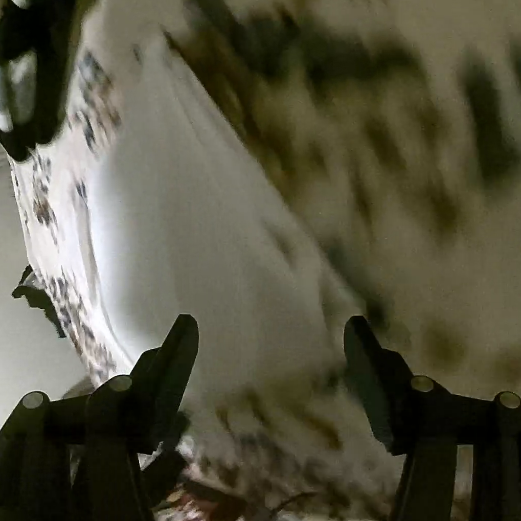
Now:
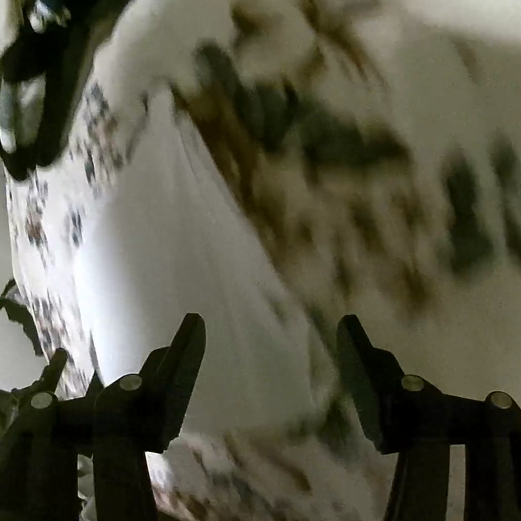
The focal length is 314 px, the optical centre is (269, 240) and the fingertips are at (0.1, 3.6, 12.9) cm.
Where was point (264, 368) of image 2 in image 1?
[281, 316]
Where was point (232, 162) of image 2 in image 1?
[233, 97]
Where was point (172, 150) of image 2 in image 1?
[168, 96]
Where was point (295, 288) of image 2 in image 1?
[307, 221]
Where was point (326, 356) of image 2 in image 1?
[344, 295]
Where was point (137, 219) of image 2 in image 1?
[139, 174]
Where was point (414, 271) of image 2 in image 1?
[439, 187]
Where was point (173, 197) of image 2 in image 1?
[172, 142]
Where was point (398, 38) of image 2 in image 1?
out of view
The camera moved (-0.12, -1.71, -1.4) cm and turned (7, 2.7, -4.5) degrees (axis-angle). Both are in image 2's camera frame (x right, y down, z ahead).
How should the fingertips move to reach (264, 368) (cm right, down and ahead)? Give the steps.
Match in image 1: (281, 316)
Lens distortion: too large to triangulate
Depth by eye ≈ 20.0 cm
Right of the camera ≈ -0.4 cm
Down from the camera ≈ 8.7 cm
Offset = (right, down, depth) − fingertips = (-0.4, 8.7, 20.0) − (0.1, 3.6, 12.9) = (-0.5, 5.1, 7.1) cm
Would the fingertips close on that exact spot? no
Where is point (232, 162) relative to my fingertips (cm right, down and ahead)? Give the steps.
Match in image 1: (233, 97)
Lens distortion: too large to triangulate
Depth by eye ≈ 19.4 cm
Right of the camera = (x − centre x) × depth / focal length = (232 − 269) × 19.4 / 314 = -2.3 cm
Down from the camera = (y − centre y) × depth / focal length = (162 − 240) × 19.4 / 314 = -4.8 cm
Offset = (right, down, depth) − fingertips = (-2.3, -4.8, 19.4) − (0.1, 3.6, 12.9) = (-2.4, -8.4, 6.5) cm
Would the fingertips close on that exact spot? no
